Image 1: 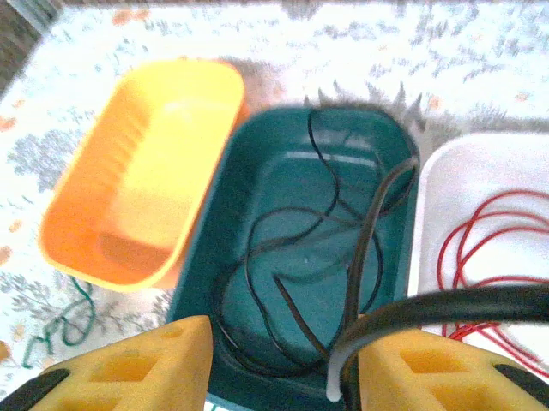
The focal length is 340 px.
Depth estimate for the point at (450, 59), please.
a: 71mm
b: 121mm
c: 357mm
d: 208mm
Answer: c
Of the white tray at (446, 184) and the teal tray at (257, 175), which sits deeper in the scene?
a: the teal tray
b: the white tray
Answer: a
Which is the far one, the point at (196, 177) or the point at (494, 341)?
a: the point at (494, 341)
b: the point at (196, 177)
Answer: b
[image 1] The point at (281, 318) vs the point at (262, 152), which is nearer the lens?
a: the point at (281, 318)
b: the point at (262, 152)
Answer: a
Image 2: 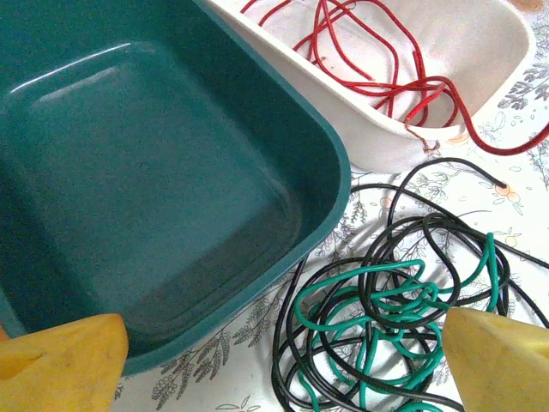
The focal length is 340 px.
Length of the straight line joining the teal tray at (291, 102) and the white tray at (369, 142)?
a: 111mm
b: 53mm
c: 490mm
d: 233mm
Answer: b
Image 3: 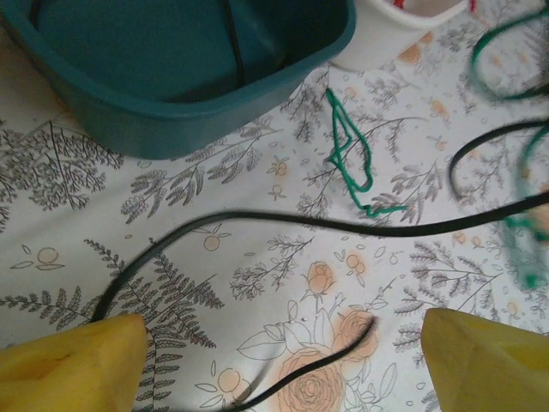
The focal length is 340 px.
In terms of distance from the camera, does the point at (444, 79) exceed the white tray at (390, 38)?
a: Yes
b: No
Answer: a
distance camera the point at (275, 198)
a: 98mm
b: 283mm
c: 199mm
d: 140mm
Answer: c
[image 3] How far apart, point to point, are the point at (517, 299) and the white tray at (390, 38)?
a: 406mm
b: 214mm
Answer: b
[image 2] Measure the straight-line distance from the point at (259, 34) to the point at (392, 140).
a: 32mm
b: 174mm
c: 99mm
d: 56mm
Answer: c
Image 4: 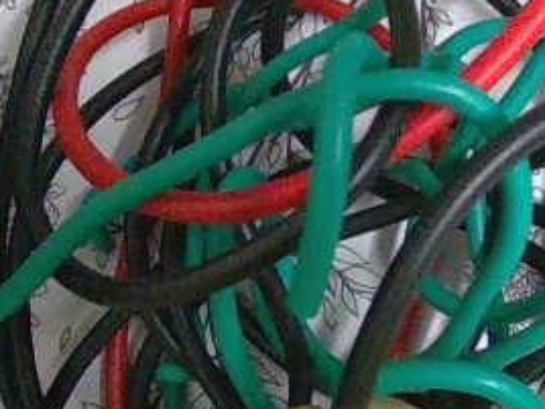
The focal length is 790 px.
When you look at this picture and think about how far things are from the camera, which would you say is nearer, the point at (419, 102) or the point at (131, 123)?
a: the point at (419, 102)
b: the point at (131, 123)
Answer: a
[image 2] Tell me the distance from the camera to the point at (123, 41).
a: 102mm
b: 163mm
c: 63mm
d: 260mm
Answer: d
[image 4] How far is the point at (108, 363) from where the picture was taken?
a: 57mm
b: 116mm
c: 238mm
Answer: b
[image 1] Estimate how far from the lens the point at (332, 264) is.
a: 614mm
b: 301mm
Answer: b
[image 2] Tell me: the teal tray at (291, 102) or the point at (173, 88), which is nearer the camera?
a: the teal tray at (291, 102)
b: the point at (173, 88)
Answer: a
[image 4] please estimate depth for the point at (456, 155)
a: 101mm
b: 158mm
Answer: a
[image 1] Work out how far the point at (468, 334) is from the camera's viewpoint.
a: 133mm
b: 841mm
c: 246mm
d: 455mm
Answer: c
